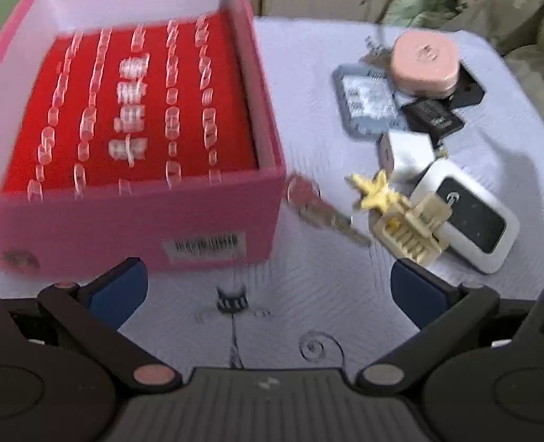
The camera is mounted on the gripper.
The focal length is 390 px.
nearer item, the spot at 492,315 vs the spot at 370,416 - The spot at 370,416
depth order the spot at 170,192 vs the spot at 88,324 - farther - The spot at 170,192
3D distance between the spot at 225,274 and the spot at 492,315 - 0.211 m
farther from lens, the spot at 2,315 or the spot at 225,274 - The spot at 225,274
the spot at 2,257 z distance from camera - 0.222 m
